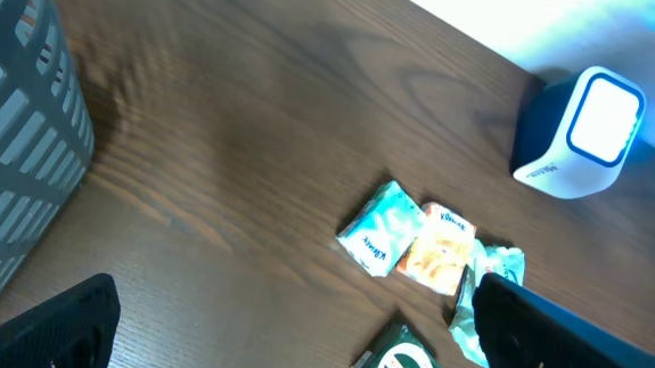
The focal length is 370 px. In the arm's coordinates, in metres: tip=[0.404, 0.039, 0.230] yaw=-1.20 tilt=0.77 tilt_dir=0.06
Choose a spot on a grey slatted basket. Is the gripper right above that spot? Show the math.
Grey slatted basket: at (10, 129)
Going straight down, the gripper lands at: (211, 274)
Gap right in the picture ≈ -0.104 m
Gap up in the picture ≈ 0.064 m
Picture right, in the arm's axes = (cos(yaw), sin(yaw)) = (cos(-1.20), sin(-1.20)) = (0.362, -0.932)
Picture up, in the arm's axes = (-sin(yaw), cos(yaw)) = (0.932, 0.362)
Move = gap right × picture right + gap up × picture up = -0.104 × (0.362, -0.932) + 0.064 × (0.932, 0.362) = (0.022, 0.120) m
New position = tip + move = (0.404, 0.039) + (0.022, 0.120) = (0.426, 0.159) m
Length of the move = √(0.022² + 0.120²) = 0.122 m
Lined up (within 0.02 m)? 0.122 ≥ 0.02, so no
